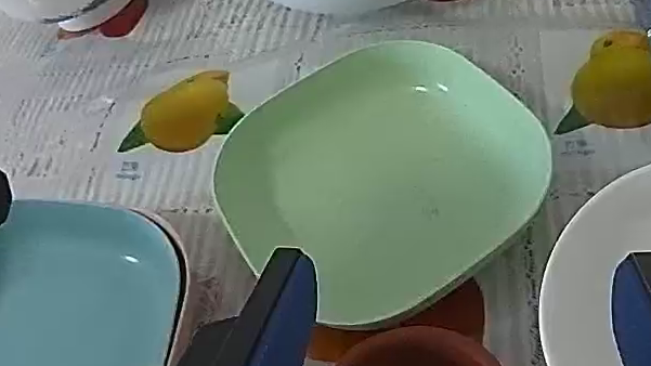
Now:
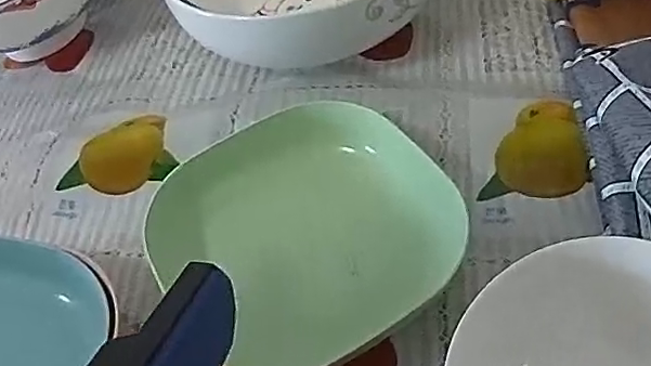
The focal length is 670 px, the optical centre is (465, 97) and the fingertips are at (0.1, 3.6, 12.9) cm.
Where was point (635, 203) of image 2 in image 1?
out of view
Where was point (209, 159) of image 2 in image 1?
[275, 108]
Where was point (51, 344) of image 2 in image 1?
[119, 307]
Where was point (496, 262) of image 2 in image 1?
[580, 194]
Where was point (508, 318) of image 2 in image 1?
[598, 249]
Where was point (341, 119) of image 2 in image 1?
[411, 58]
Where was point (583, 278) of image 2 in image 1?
out of view
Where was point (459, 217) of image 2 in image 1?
[539, 148]
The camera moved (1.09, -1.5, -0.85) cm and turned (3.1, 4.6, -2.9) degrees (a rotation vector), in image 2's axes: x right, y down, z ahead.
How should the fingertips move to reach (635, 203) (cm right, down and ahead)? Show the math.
In image 1: out of view, so can't triangulate
Estimated depth ≈ 30.6 cm
Right of the camera ≈ 8.0 cm
Down from the camera ≈ 5.0 cm
Offset = (right, down, depth) - fingertips = (8.0, 5.0, 30.6) - (0.1, 3.6, 12.9) = (7.9, 1.4, 17.7) cm
Between the fingers? no
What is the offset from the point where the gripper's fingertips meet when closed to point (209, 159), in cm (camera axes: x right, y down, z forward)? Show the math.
In image 1: (275, 108)
Lens distortion: too large to triangulate
Estimated depth ≈ 33.0 cm
Right of the camera ≈ -13.3 cm
Down from the camera ≈ 3.3 cm
Offset = (right, down, depth) - fingertips = (-13.3, 3.3, 33.0) - (0.1, 3.6, 12.9) = (-13.4, -0.3, 20.1) cm
Between the fingers? no
